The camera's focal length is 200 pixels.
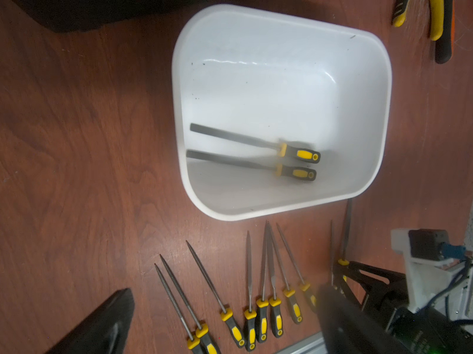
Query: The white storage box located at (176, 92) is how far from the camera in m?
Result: 0.148
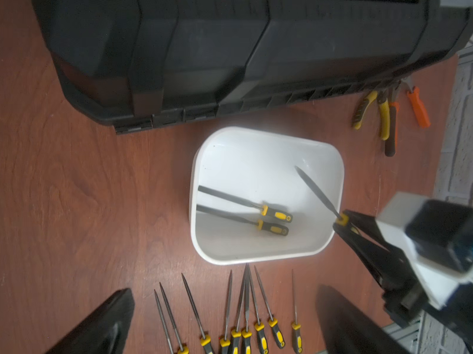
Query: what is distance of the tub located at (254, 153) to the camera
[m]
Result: 0.327
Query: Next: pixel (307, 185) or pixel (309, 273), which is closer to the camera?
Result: pixel (307, 185)
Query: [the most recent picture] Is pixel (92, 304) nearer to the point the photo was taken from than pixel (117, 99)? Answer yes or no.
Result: no
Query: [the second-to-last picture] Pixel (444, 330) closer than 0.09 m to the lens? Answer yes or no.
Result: no
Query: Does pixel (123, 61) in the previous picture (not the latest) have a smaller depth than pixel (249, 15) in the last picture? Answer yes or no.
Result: no
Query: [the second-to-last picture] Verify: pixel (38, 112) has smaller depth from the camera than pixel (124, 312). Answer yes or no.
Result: no
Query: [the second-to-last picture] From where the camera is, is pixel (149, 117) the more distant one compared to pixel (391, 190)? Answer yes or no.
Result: no
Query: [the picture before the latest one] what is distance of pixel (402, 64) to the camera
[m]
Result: 0.340
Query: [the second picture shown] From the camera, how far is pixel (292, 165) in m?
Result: 0.361
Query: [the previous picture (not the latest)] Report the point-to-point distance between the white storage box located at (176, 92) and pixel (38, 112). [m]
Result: 0.129
